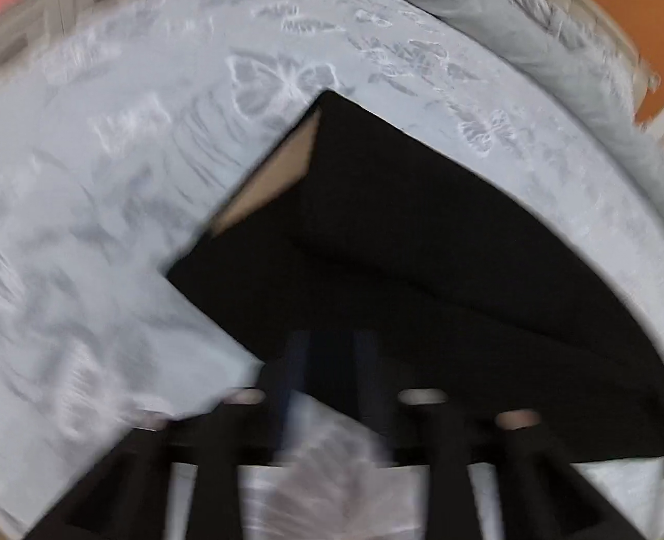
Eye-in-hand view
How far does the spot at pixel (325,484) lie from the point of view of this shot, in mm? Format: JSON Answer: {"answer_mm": 154}
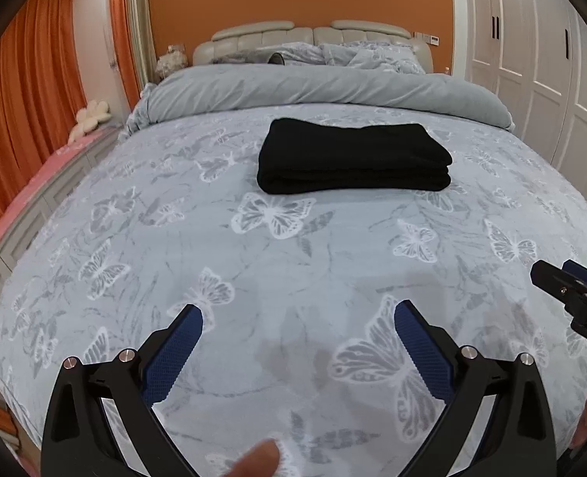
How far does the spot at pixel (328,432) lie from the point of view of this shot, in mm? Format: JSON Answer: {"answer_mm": 138}
